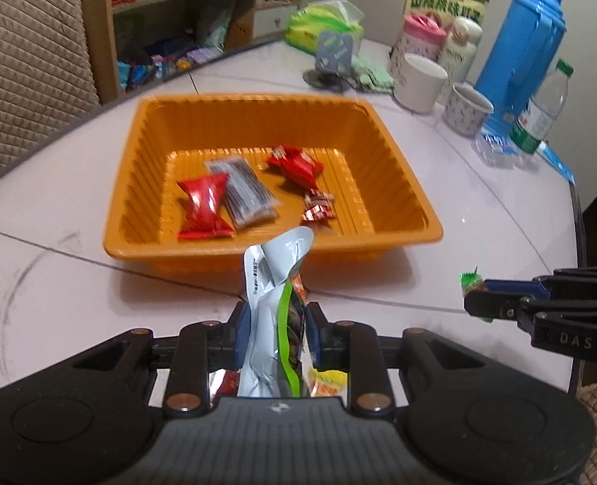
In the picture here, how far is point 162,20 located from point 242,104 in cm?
115.9

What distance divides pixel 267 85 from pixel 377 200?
295 millimetres

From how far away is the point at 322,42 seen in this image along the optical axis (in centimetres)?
46.4

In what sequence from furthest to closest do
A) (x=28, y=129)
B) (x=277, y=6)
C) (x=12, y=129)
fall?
(x=277, y=6) > (x=28, y=129) > (x=12, y=129)

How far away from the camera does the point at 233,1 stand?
0.96 meters

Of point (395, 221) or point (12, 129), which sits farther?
point (12, 129)

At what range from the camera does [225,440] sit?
0.05 meters

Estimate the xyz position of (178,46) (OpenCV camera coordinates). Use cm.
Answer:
(-46.4, -76.9, 104.1)

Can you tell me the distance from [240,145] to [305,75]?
0.26m

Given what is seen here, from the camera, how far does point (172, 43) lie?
1.02 m

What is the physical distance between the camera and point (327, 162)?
15.28 inches

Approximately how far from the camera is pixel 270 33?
1144 mm

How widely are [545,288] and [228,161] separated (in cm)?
31.5

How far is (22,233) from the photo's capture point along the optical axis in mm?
254

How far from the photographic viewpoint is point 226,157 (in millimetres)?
364

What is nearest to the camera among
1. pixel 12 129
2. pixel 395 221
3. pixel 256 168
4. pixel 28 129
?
pixel 395 221

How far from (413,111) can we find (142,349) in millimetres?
578

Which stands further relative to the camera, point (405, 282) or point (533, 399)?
point (405, 282)

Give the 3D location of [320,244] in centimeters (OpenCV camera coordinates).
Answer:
(1.6, 0.2, 23.5)

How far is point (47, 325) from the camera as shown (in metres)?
0.21

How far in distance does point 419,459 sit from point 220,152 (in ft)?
1.22

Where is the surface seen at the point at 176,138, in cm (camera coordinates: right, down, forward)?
(-14.1, -12.1, 34.5)
